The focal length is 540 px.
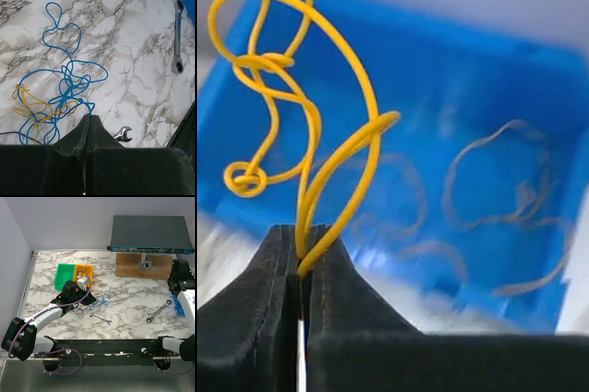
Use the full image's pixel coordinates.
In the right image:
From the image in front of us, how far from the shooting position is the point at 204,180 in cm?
31.8

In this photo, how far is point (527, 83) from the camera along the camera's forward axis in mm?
329

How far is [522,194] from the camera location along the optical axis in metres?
0.395

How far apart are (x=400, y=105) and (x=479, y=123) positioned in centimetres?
6.0

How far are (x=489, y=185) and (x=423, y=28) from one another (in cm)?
13.4

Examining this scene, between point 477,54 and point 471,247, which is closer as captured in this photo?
point 477,54

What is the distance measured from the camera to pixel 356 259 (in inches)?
11.23

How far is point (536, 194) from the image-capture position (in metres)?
0.392

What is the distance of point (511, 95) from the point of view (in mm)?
348

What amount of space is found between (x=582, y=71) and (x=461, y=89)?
8.0 centimetres

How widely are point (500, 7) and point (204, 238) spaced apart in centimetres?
26.3

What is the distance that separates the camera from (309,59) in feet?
1.283

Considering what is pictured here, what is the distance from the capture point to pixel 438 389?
3.3 centimetres

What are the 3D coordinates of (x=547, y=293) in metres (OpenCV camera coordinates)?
(0.088, 0.055, 0.322)

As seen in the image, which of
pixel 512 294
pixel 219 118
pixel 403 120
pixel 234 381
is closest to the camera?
pixel 234 381

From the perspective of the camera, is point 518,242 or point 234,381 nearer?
point 234,381

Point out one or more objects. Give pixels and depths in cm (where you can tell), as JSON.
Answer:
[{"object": "single yellow cable", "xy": [274, 60]}, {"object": "blue bin", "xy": [557, 79], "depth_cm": 31.5}]

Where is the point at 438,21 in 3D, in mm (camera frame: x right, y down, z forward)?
(26, -103, 314)
